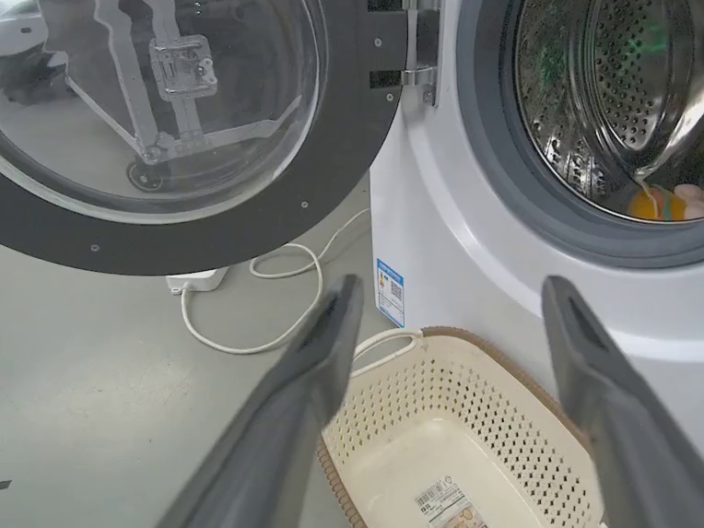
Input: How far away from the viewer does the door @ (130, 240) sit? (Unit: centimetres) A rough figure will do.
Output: roughly 50 cm
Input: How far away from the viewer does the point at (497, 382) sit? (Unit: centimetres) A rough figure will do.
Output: roughly 54 cm
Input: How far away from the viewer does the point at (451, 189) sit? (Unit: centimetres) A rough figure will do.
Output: roughly 54 cm
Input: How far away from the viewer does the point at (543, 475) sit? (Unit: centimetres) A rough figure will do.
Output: roughly 50 cm
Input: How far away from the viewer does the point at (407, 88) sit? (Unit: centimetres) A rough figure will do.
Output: roughly 53 cm
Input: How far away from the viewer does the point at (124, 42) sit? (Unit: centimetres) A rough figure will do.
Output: roughly 36 cm
